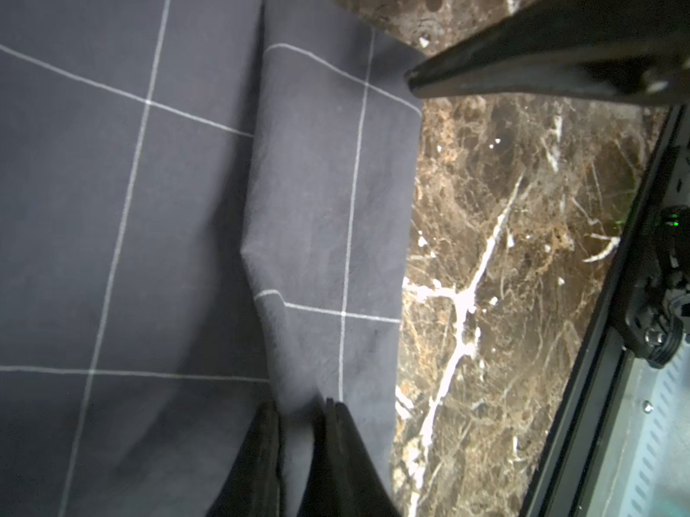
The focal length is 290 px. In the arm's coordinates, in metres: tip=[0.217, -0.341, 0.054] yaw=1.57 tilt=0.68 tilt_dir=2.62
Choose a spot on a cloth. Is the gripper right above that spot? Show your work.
Cloth: pixel (157, 176)
Spot straight below the gripper: (281, 384)
Error right in the image ≈ -0.050 m
Error up in the image ≈ 0.078 m
Image right, in the arm's axes = (cos(yaw), sin(yaw)) = (cos(1.57), sin(1.57)) = (0.001, 1.000)
Image up, in the arm's axes = (-sin(yaw), cos(yaw)) = (-1.000, 0.001)
Move = error right * image right + error up * image up = -0.050 * (0.001, 1.000) + 0.078 * (-1.000, 0.001) = (-0.078, -0.050) m
New position = tip + move = (0.217, -0.341) + (-0.078, -0.050) = (0.139, -0.391) m
Distance to move = sqrt((-0.078)^2 + (-0.050)^2) = 0.093 m
Lined up (within 0.02 m)? 0.093 >= 0.02, so no
